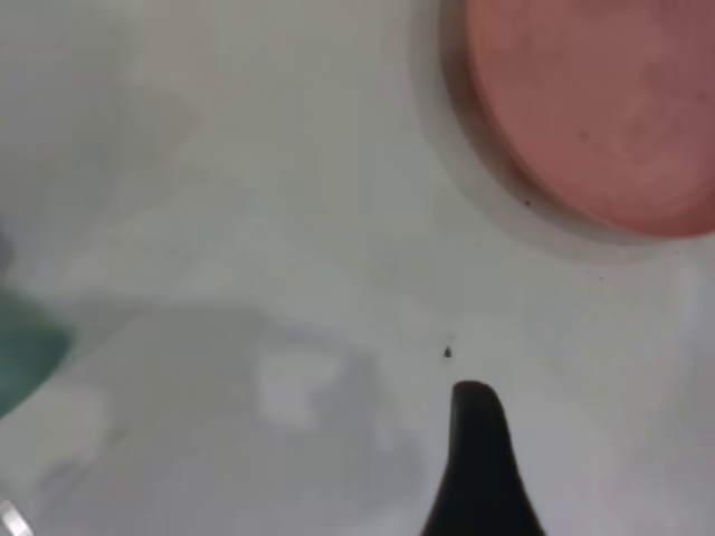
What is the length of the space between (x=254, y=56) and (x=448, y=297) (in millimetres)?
140

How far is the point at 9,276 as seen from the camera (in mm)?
264

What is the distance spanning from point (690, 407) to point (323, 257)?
0.683 feet

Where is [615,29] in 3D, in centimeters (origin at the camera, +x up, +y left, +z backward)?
(12.9, -13.1, -36.2)

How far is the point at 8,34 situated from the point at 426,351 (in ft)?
0.715

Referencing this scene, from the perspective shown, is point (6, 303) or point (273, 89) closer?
point (6, 303)

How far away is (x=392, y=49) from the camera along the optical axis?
32.7 centimetres

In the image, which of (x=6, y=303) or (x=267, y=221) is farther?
(x=267, y=221)

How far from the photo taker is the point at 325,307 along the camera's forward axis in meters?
0.302

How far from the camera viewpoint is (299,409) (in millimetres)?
293

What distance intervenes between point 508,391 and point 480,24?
0.176 metres

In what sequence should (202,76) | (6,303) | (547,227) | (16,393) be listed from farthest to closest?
(547,227) > (202,76) > (6,303) > (16,393)

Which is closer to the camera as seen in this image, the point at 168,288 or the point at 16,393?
the point at 16,393

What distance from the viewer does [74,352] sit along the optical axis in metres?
0.268

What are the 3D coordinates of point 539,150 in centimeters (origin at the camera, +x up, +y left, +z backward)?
(6.2, -8.6, -33.8)

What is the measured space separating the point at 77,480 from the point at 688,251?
0.314 metres

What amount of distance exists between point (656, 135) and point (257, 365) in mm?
240

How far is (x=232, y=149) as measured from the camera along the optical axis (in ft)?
0.976

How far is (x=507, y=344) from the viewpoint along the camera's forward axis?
0.327 m

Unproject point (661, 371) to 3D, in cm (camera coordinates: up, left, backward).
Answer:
(-4.9, -15.2, -35.3)

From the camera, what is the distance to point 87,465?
264 mm

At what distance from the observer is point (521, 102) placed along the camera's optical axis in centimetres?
33.8

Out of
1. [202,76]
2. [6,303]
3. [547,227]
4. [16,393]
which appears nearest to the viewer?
[16,393]
